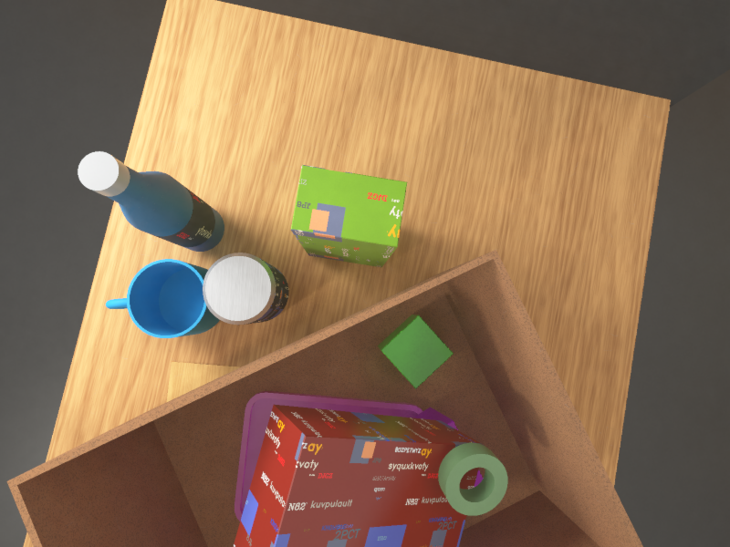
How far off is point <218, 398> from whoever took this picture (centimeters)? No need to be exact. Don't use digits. fifty-four centimetres
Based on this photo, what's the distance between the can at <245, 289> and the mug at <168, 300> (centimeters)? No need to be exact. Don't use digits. sixteen centimetres
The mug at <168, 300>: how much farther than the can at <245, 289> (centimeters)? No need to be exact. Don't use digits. ten centimetres
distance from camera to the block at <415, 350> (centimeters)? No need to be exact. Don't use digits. fifty centimetres
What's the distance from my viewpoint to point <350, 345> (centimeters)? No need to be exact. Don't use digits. fifty-five centimetres
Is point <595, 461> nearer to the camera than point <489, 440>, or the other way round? point <595, 461>
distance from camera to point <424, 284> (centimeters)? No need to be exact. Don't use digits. thirty-four centimetres
